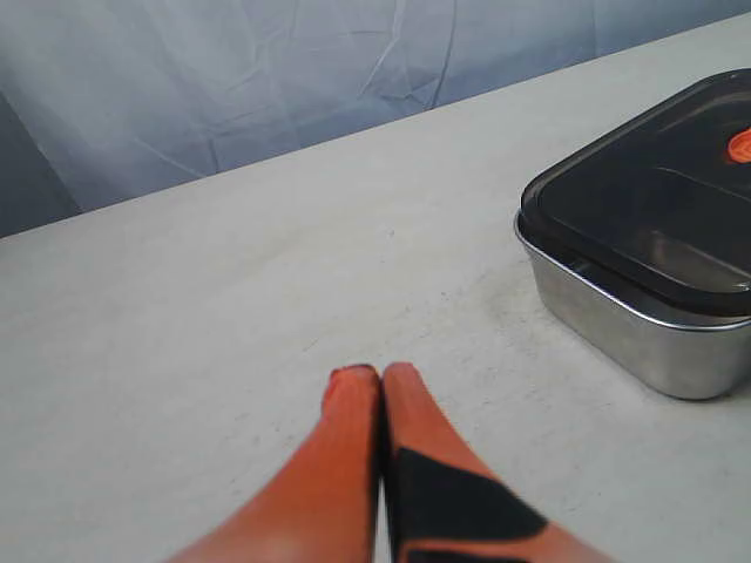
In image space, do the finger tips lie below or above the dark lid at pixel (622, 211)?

below

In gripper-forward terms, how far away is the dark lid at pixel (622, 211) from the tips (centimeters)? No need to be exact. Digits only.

20

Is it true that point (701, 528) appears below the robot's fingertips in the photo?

yes

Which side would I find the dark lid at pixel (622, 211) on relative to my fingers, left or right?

right

